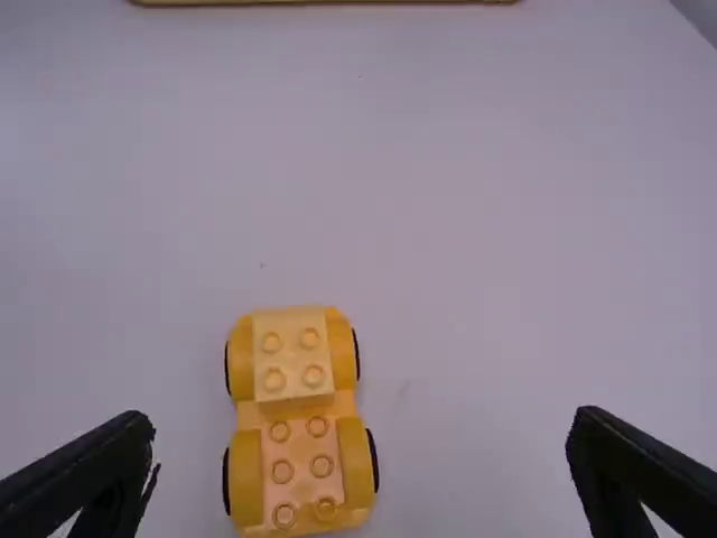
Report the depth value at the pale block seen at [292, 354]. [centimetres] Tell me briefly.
Approximately 18.3 cm.
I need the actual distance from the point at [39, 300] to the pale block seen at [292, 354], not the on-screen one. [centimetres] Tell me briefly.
My estimate is 14.4 cm.
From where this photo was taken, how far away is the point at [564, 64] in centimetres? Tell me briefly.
Approximately 37.1 cm.
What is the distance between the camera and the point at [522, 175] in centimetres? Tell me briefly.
That's 30.0 cm.
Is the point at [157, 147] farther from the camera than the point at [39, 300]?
Yes.
